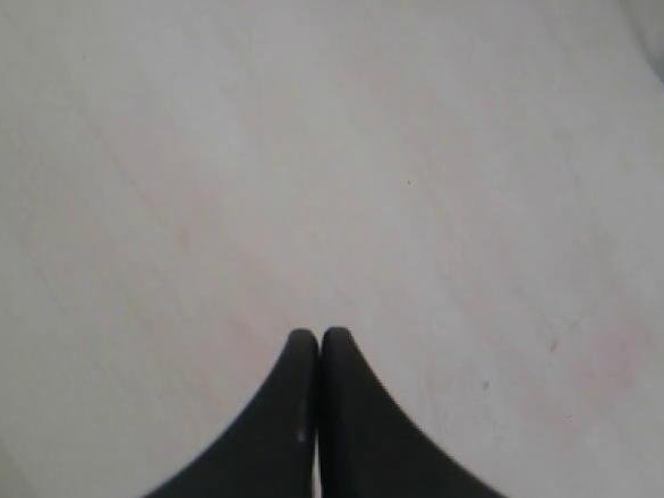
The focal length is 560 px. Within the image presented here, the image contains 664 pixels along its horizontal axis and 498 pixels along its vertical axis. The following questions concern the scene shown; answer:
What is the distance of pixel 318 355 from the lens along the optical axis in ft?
0.339

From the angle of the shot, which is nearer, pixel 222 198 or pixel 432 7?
pixel 222 198

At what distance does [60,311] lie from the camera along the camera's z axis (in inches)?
9.39

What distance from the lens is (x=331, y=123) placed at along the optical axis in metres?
0.290

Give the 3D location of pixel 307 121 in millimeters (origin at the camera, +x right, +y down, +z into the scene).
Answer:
(-13, -66, 285)

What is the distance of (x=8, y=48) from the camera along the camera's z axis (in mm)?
239

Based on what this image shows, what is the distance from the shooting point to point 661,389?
35.3 centimetres

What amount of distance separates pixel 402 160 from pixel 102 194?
0.154 meters

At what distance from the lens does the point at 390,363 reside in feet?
0.956

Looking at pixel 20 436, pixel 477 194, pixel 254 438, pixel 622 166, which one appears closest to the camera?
pixel 254 438

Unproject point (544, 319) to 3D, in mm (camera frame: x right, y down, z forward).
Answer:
(122, 41, 327)

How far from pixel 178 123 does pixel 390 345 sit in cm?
15.3

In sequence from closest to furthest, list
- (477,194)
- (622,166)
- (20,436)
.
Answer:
(20,436) → (477,194) → (622,166)

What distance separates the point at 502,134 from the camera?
329mm

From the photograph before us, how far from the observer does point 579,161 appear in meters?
0.347

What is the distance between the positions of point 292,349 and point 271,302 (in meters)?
0.168

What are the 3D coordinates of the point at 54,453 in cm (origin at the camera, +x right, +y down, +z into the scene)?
(-11.3, 8.4, 23.4)

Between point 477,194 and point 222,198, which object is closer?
point 222,198

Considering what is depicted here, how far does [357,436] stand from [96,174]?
20.9 cm

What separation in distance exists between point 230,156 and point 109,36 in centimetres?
7.7

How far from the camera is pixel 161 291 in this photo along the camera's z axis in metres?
0.254

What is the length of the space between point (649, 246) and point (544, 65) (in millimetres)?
133

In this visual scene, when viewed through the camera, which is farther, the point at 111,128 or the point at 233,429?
the point at 111,128
